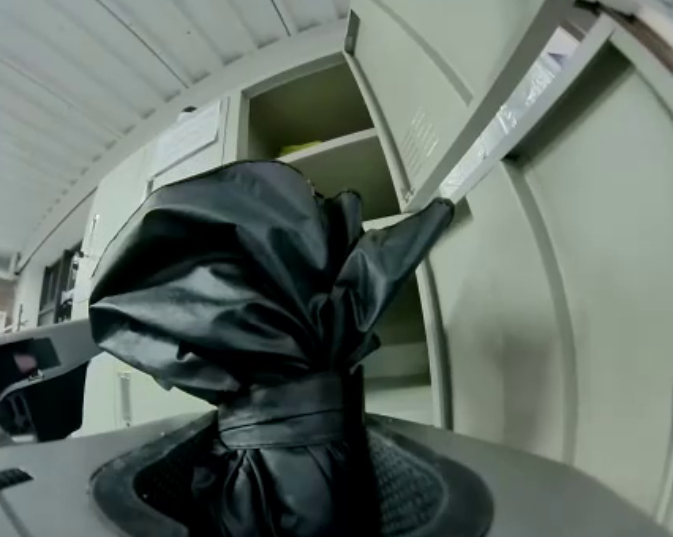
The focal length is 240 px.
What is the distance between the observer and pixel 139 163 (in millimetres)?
508

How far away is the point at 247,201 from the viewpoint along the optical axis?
0.289 feet

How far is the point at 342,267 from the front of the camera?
9.5 centimetres

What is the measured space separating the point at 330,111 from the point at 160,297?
636 mm

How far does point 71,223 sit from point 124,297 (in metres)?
3.15

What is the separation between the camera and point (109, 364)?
1.080 ft

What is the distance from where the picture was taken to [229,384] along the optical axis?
7.6cm

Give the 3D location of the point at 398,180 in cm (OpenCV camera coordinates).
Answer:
(8.2, -11.3, 30.8)

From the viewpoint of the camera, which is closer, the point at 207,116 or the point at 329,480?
the point at 329,480

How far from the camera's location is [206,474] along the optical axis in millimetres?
64

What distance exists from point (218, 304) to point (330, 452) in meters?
0.07

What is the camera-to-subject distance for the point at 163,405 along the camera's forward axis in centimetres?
27.6

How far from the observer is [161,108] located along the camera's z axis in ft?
4.20

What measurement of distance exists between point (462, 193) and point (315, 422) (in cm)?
20.3

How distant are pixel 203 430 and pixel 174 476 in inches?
0.81

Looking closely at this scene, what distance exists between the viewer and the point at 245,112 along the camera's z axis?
46.2cm

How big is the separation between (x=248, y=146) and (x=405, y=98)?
1.031 ft

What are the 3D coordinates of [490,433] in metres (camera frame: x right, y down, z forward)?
(0.137, 0.132, 0.164)

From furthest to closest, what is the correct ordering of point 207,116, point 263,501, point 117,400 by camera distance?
point 207,116 → point 117,400 → point 263,501

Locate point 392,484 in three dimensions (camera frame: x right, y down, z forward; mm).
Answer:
(25, 78, 69)

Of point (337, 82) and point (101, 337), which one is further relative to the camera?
point (337, 82)

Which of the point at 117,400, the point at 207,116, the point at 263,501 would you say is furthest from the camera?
the point at 207,116

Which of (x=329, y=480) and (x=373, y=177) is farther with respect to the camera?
(x=373, y=177)
